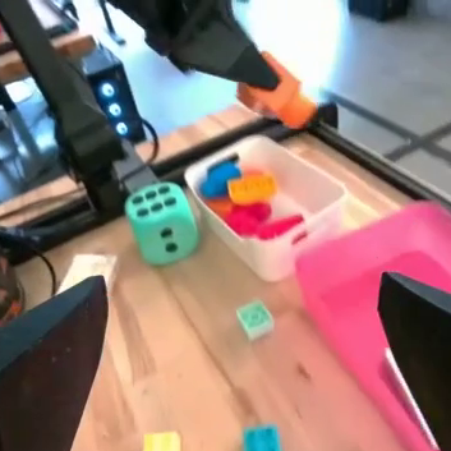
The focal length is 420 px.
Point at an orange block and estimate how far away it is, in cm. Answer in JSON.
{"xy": [251, 189], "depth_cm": 57.5}
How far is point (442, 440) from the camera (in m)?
0.084
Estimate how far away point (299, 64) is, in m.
3.009
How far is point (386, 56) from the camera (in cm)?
282.9
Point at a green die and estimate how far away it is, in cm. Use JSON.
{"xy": [157, 206], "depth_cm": 54.2}
